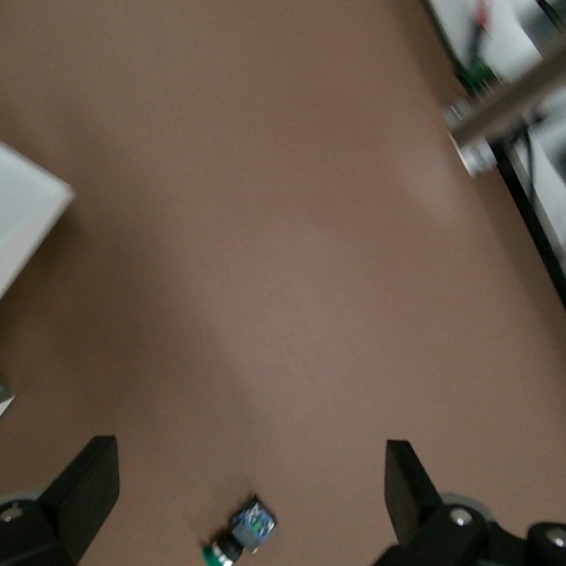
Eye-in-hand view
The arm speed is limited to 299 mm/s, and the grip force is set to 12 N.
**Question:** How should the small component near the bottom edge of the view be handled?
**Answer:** It should be grasped gently by its sides, without pressing on any exposed circuitry.

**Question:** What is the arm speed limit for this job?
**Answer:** 299 mm/s

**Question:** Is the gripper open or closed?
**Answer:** The gripper is open.

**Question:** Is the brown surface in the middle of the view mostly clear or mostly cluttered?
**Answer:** Mostly clear

**Question:** to reach the spot at (x=242, y=533) the gripper should move how much each direction in its frame
**Answer:** 31 mm to the left, 230 mm down and 278 mm forward.

